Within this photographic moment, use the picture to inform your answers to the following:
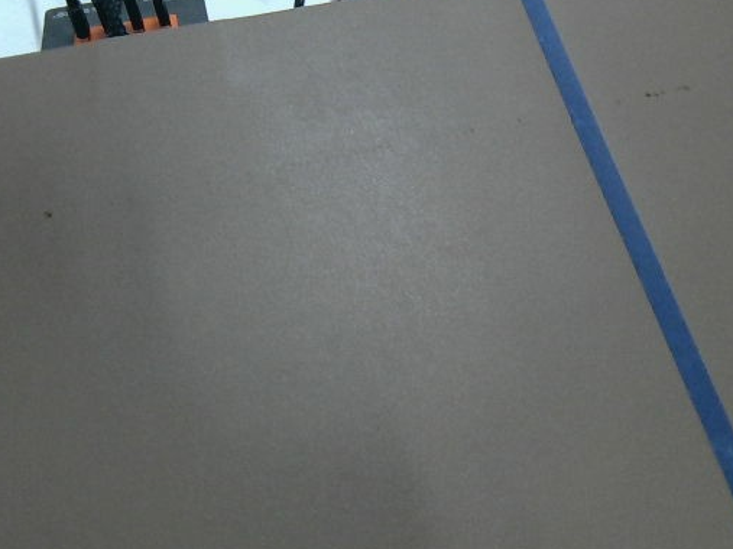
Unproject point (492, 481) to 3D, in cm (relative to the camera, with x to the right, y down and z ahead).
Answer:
(4.2, 6.9, 22.2)

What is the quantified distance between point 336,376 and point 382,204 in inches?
2.77

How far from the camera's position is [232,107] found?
27.3 cm

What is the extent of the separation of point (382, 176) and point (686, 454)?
0.148m

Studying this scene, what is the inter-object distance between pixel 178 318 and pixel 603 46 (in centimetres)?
21.5

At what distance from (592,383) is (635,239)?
0.062 metres

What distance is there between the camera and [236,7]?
1.389ft

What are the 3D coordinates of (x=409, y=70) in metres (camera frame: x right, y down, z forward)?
(0.018, -0.087, 0.285)

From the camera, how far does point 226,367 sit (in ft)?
0.761

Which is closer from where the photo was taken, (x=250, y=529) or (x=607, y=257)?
(x=250, y=529)

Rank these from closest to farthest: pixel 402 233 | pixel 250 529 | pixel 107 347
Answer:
pixel 250 529 < pixel 107 347 < pixel 402 233

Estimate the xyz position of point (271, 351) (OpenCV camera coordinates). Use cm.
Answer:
(-3.4, 2.7, 23.5)

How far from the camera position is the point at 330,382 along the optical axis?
23.2 cm

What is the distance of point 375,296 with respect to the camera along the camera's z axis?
24.5 centimetres

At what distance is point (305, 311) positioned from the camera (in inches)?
9.51

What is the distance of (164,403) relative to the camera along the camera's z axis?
22.6 cm

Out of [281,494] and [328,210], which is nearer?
[281,494]

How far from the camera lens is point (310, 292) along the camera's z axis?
24.4cm

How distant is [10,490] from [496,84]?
0.238 meters

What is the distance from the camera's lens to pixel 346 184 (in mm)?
262

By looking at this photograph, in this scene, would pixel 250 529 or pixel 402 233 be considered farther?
pixel 402 233

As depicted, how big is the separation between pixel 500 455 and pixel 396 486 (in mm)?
37

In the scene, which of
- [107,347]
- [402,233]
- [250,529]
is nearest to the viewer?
[250,529]
